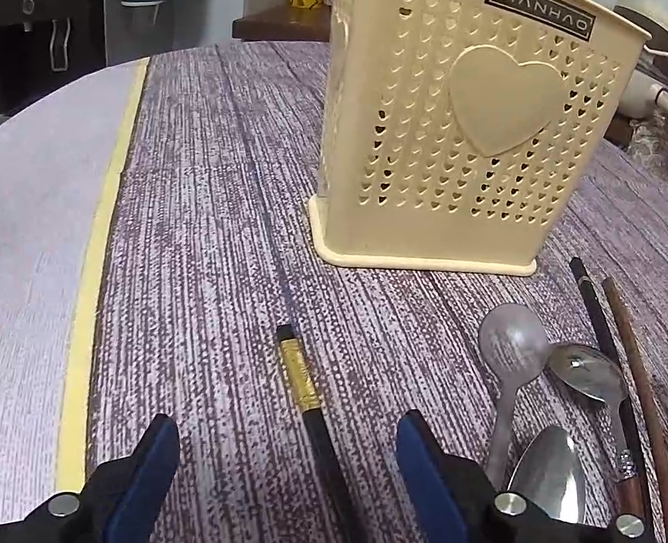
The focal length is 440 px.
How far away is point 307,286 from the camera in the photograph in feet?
0.662

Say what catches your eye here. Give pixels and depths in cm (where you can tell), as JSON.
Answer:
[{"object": "water dispenser", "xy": [39, 8]}, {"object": "cream perforated utensil holder", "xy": [472, 136], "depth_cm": 17.4}, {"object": "gold band", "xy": [298, 374]}, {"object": "round table", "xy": [217, 172], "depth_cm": 26.5}]

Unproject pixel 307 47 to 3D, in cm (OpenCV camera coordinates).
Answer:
(-3.0, -31.1, 54.9)

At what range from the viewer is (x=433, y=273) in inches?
8.85

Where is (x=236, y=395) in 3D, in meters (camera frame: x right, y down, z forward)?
(-0.036, 0.045, 0.153)

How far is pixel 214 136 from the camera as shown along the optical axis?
0.306 metres

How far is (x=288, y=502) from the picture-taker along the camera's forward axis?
0.126 meters

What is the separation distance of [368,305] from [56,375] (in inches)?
5.46

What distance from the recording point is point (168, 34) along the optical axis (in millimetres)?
779

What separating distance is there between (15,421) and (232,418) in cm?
8.5

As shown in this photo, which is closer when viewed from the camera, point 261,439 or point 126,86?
point 261,439

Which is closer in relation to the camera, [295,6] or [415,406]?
[415,406]

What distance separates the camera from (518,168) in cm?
18.9

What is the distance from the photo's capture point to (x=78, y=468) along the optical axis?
0.118m

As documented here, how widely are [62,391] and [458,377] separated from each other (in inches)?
6.34

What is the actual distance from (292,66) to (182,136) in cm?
22.6

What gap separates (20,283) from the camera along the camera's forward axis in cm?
17.2

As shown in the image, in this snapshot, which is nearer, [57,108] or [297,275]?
[297,275]
